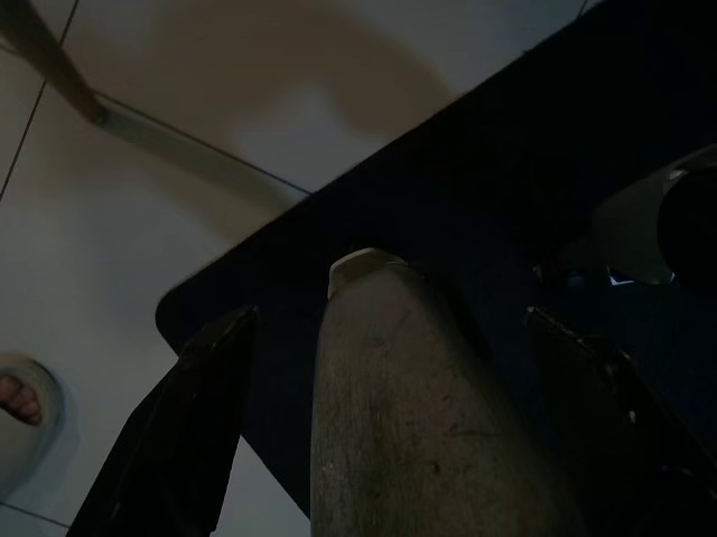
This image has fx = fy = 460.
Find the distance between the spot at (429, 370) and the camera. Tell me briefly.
Close to 11.9 centimeters.
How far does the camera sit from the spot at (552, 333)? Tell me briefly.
Close to 9.7 centimeters.
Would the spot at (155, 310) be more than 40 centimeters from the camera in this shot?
yep
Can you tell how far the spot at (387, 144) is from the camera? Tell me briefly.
Roughly 55.3 centimeters from the viewpoint.
